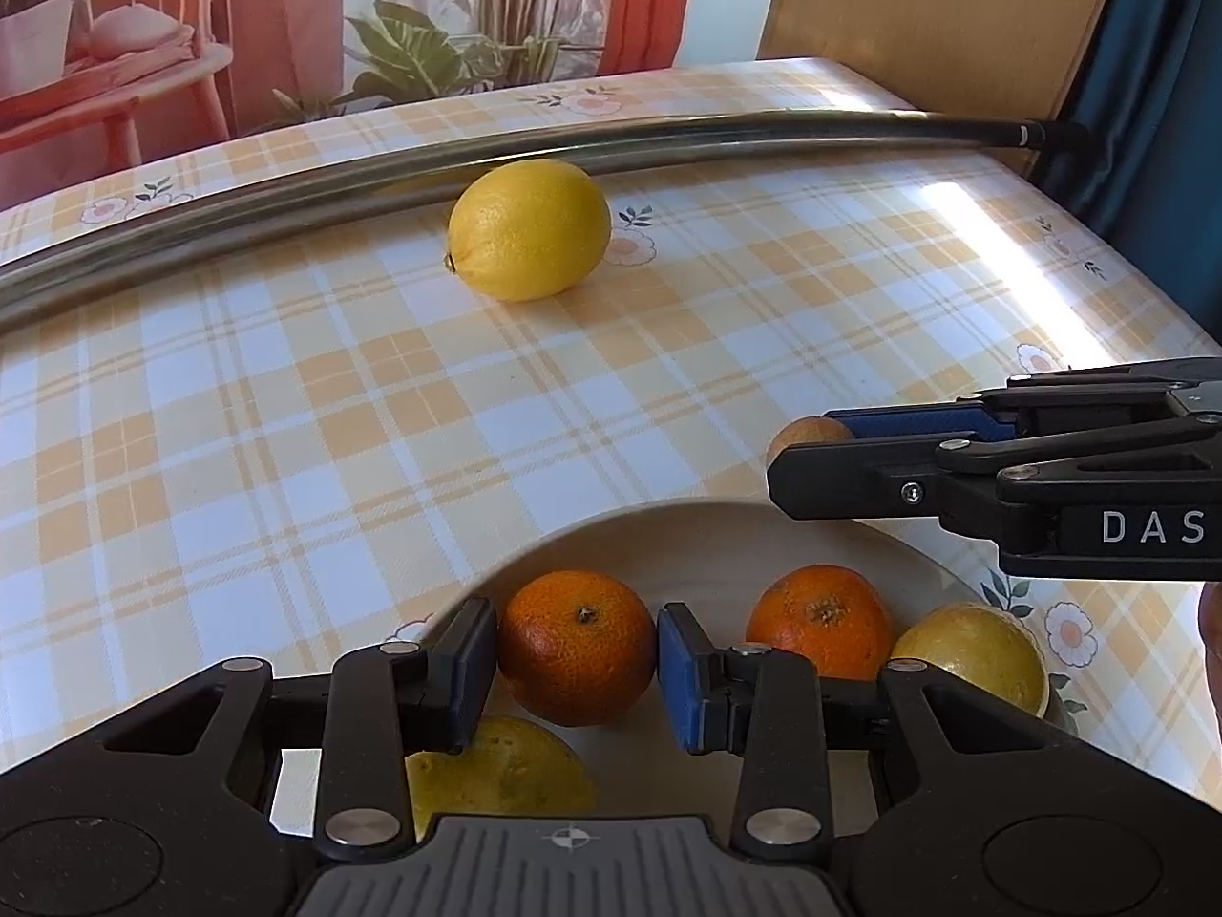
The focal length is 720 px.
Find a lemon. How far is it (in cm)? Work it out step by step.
Position in the image: (529, 230)
Edges: (448, 230), (610, 230)
Size in pixels = 610 − 448 = 162 px
Real size ≈ 6.0 cm
Distance from the camera = focal length × real size ÷ size in pixels = 720 × 6.0 ÷ 162 = 26.7 cm
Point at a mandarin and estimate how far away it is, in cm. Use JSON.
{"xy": [577, 648], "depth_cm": 13.8}
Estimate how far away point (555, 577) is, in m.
0.151
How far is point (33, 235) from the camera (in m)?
0.281
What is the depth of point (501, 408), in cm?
24.0
